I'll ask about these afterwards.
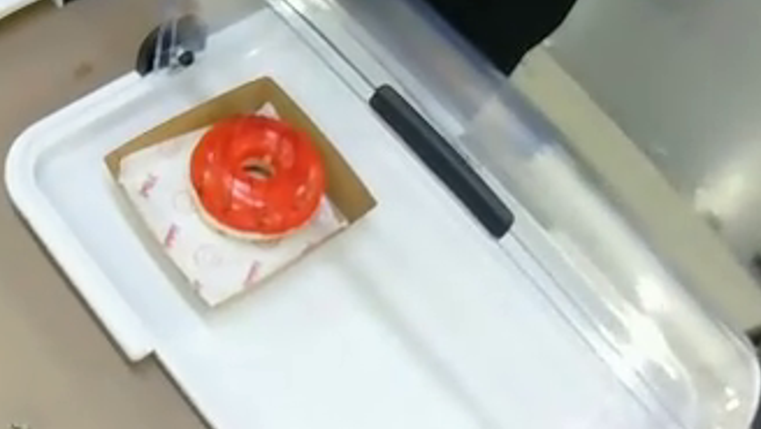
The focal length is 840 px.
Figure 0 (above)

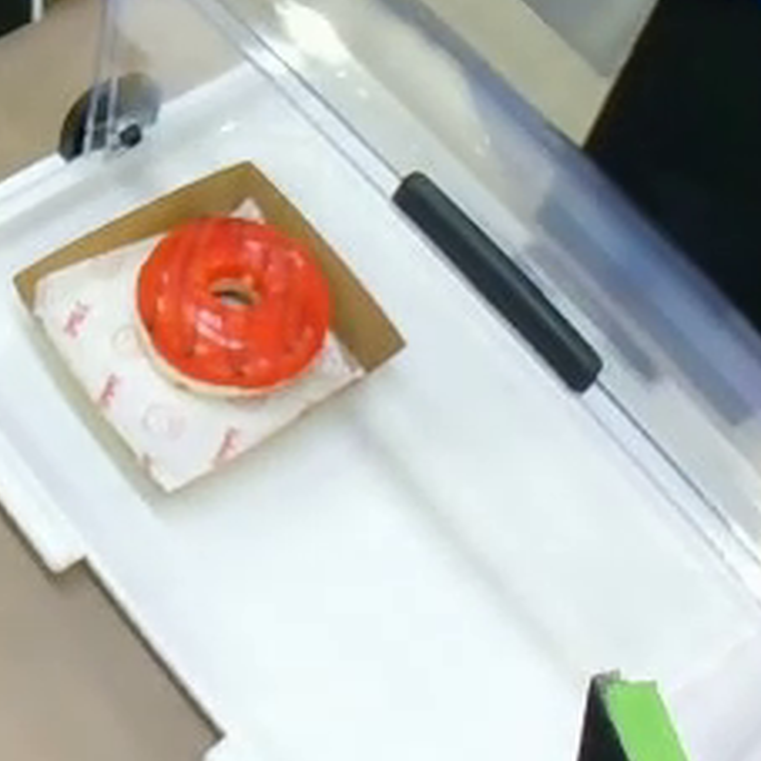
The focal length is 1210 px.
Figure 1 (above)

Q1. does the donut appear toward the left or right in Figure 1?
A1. left

